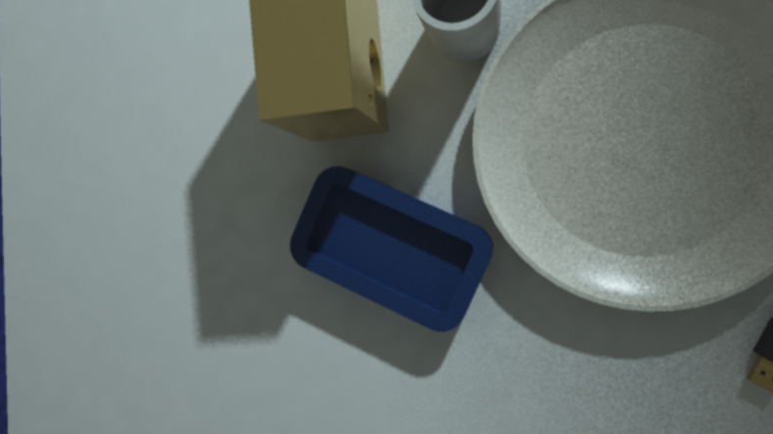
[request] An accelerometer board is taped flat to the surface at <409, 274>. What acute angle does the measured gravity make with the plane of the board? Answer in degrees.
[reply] 90 degrees.
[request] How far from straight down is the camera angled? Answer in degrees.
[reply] 12 degrees.
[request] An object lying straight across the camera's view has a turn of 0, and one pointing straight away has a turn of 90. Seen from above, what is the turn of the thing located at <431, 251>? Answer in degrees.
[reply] 24 degrees.
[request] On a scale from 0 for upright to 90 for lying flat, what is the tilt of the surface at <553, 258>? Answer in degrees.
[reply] 59 degrees.
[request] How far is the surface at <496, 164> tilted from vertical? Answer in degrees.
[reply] 59 degrees.
